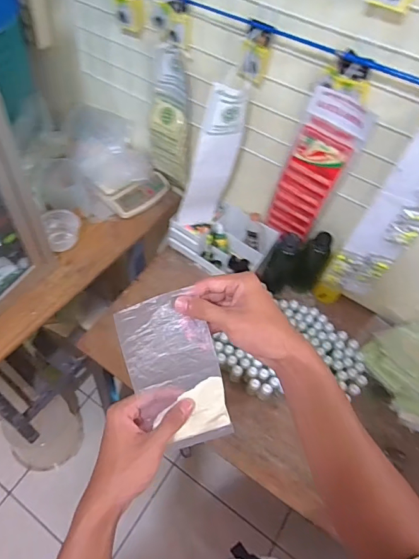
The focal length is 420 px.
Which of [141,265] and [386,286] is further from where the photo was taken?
[141,265]

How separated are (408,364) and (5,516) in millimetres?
1293

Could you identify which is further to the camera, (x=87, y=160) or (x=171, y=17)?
(x=87, y=160)

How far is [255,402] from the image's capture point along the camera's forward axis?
0.903 m

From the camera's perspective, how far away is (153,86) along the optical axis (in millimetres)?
912

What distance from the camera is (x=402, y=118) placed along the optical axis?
689 millimetres

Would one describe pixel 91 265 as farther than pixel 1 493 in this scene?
No

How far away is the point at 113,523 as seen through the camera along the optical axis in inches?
17.27

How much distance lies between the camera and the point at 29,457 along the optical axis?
1380mm

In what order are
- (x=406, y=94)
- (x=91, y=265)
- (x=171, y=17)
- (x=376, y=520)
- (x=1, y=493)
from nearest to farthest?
(x=376, y=520) → (x=406, y=94) → (x=171, y=17) → (x=91, y=265) → (x=1, y=493)

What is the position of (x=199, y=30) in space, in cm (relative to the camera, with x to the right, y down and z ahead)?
(-2.0, -46.1, 76.2)

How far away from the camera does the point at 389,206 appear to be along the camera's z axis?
2.585ft

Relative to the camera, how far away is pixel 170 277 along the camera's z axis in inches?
41.45

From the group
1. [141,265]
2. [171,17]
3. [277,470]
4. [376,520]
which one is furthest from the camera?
[141,265]

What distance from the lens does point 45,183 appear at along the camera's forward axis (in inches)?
38.80

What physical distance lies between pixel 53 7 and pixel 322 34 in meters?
0.608

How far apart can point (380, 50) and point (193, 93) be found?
1.240 ft

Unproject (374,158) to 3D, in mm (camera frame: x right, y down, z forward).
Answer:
(290, -217, 776)

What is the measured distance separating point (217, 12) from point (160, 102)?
0.242 m

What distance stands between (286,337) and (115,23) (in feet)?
2.538

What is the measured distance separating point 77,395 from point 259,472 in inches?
36.57

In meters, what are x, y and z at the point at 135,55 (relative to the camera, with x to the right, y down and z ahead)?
(-0.161, -0.489, 0.889)

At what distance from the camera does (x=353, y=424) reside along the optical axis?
0.461m
